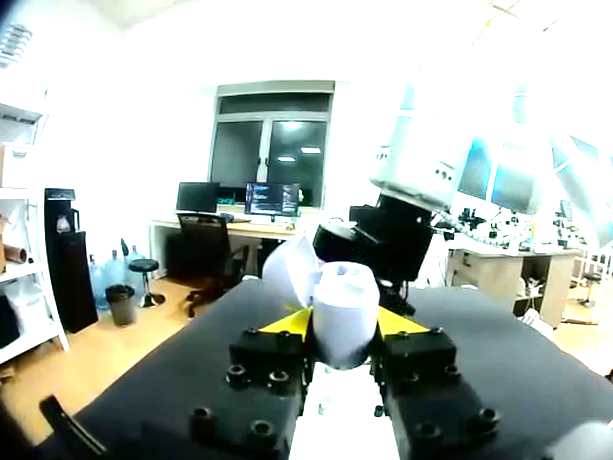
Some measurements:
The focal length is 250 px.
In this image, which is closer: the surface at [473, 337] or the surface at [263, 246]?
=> The surface at [473, 337]
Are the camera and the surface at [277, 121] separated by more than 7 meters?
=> No
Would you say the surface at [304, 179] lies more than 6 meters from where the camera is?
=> No
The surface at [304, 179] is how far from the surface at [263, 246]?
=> 1.05 meters
